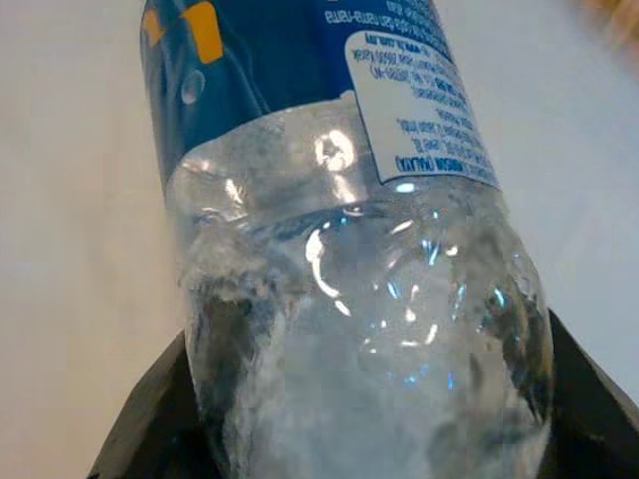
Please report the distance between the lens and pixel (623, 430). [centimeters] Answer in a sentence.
Pixel (623, 430) appears at a camera distance of 6.3 centimeters.
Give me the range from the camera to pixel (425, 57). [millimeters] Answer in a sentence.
From the lens, pixel (425, 57) is about 73 millimeters away.
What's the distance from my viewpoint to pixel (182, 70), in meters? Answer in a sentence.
Pixel (182, 70) appears at a camera distance of 0.076 meters.
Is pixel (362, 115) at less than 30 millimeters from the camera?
no
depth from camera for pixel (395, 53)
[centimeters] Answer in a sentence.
The camera is separated from pixel (395, 53) by 7.0 centimeters.
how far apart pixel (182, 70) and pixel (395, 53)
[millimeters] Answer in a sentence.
Pixel (182, 70) and pixel (395, 53) sit about 35 millimeters from each other.
